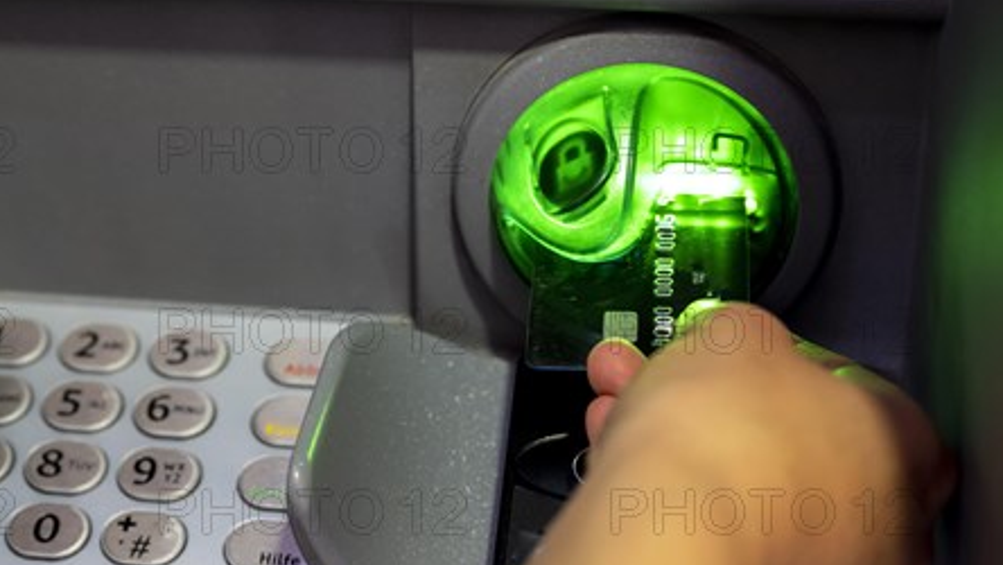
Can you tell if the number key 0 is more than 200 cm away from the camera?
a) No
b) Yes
a
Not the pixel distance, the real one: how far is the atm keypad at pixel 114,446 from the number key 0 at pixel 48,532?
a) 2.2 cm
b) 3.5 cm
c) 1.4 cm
b
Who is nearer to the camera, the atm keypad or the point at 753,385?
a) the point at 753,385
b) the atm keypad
a
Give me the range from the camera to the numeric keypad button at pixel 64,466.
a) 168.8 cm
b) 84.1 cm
b
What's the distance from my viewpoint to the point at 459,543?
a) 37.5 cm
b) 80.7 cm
b
